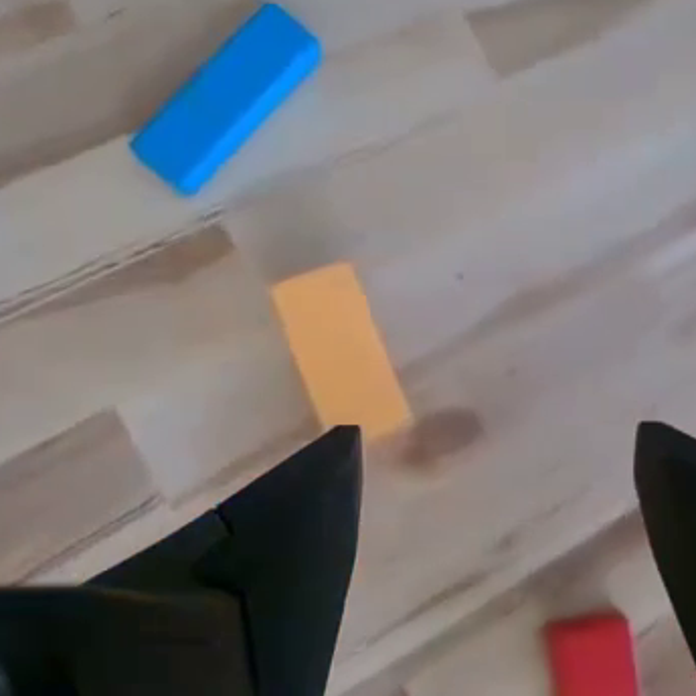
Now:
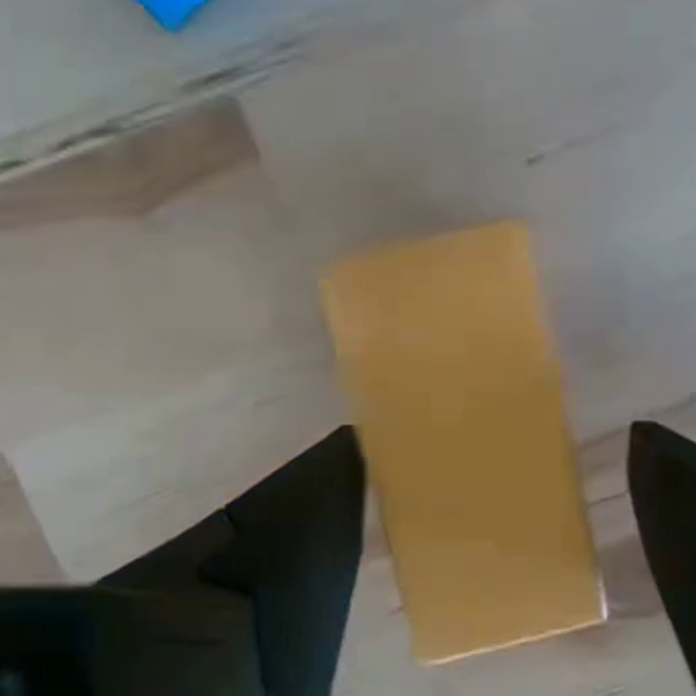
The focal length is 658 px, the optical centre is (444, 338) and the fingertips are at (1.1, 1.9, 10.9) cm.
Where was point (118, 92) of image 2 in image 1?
[162, 226]
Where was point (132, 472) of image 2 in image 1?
[179, 408]
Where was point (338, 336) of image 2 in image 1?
[283, 315]
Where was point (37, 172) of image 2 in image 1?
[125, 268]
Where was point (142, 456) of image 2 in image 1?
[183, 398]
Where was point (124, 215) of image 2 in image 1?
[169, 284]
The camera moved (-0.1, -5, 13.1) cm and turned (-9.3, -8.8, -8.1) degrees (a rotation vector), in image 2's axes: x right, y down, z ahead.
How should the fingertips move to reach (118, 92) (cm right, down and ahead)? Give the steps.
Match in image 1: (162, 226)
Lens distortion: small
With the camera's turn undone = (162, 226) rotated by (9.3, 8.8, 8.1) degrees = (291, 89)
Shift in x = 291 - 118 = 173 px
Pixels from centre = 291 - 444 = -153 px
Depth = (focal length * move right - pixels from centre * move ahead) / shift = (658 * (-0.1) - (-153) * 13.1) / 173 = (-65.8 - (-2004.3)) / 173 = 1938.5 / 173 = 11.2 cm
Right of the camera = (x - centre x) * depth / focal length = (118 - 444) * 11.2 / 658 = -5.5 cm
Down from the camera = (y - centre y) * depth / focal length = (92 - 338) * 11.2 / 658 = -4.2 cm
Offset = (right, down, depth) - fingertips = (-5.5, -4.2, 11.2) - (1.1, 1.9, 10.9) = (-6.6, -6.1, 0.3) cm
If I closed now, would that point be between the fingertips? no
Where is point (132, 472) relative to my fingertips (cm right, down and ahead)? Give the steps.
Match in image 1: (179, 408)
Lens distortion: small
With the camera's turn undone = (179, 408) rotated by (9.3, 8.8, 8.1) degrees = (291, 271)
Shift in y = 271 - 472 = -201 px
Pixels from centre = 271 - 338 = -67 px
Depth = (focal length * move down - pixels from centre * move ahead) / shift = (658 * (-5) - (-67) * 13.1) / (-201) = (-3290 - (-877.7)) / (-201) = -2412.3 / (-201) = 12.0 cm
Right of the camera = (x - centre x) * depth / focal length = (132 - 444) * 12.0 / 658 = -5.7 cm
Down from the camera = (y - centre y) * depth / focal length = (472 - 338) * 12.0 / 658 = 2.4 cm
Offset = (right, down, depth) - fingertips = (-5.7, 2.4, 12.0) - (1.1, 1.9, 10.9) = (-6.8, 0.5, 1.1) cm
If I closed now, would that point be between the fingertips? no
